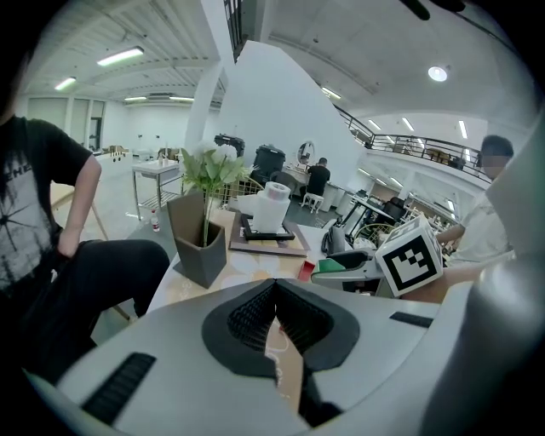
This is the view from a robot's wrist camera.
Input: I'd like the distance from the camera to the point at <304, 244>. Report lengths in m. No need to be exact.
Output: 0.39 meters.
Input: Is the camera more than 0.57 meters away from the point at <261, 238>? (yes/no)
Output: No.
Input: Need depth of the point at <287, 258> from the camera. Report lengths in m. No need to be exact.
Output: 0.36 meters.
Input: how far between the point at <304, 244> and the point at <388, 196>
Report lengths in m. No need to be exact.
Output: 5.80 meters.
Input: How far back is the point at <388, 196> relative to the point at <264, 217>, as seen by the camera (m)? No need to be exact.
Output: 3.69 meters.
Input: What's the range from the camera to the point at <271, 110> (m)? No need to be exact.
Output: 2.31 meters.
